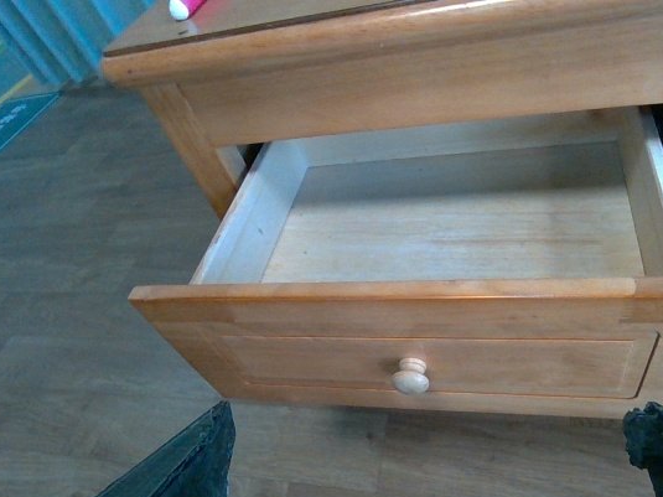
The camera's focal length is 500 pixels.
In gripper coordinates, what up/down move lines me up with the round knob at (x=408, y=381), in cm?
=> down 13.3 cm
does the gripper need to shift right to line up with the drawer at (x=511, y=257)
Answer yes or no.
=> yes
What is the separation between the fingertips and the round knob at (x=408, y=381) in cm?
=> 22.0 cm
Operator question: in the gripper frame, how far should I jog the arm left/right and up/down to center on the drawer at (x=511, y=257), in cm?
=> right 9.8 cm / down 10.8 cm
